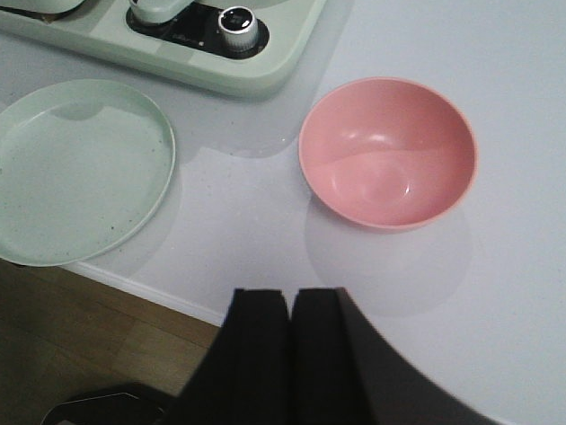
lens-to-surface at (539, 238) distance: 0.367 metres
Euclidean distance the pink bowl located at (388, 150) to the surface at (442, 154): 0.047 metres
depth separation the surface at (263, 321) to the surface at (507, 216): 0.276 metres
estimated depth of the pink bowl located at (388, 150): 0.389 metres
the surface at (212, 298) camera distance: 0.358 metres
